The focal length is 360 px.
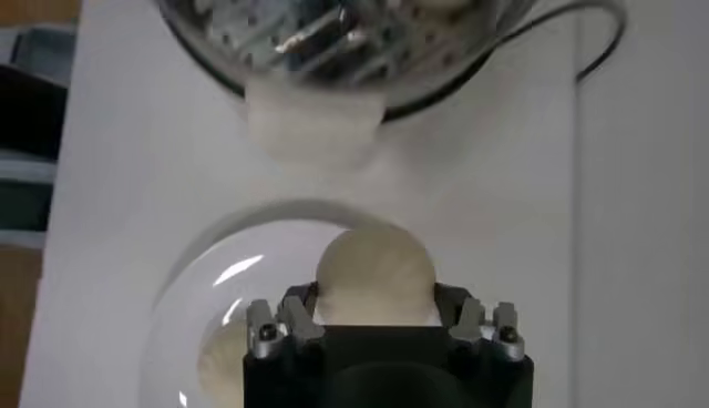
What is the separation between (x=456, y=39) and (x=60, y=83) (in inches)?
39.19

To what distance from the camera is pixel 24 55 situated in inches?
37.09

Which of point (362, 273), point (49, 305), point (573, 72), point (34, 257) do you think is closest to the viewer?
point (362, 273)

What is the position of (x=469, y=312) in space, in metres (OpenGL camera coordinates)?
(0.054, -0.052, -0.175)

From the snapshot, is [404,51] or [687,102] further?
[687,102]

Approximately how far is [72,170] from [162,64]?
15.2 centimetres

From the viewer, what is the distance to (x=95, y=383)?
37.8cm

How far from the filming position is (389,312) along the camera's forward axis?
215mm

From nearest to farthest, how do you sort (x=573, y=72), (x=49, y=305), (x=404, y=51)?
(x=404, y=51)
(x=49, y=305)
(x=573, y=72)

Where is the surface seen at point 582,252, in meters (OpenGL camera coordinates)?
(0.266, -0.055, -0.428)

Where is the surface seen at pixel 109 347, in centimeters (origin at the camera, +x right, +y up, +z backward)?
(-26.5, -15.1, -38.2)

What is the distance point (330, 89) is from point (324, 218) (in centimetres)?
21.7

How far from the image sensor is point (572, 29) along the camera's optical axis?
453 millimetres

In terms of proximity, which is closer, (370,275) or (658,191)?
(370,275)

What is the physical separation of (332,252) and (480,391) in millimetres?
128

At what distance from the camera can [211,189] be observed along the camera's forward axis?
40.3cm

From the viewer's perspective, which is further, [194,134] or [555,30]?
[555,30]

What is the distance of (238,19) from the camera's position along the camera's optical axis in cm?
19.0

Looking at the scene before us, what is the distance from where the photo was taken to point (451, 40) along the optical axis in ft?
0.669

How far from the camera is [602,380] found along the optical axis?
0.385 meters

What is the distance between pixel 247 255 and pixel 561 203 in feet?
1.206

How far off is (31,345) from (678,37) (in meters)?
0.836

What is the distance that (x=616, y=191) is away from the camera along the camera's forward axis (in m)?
0.421
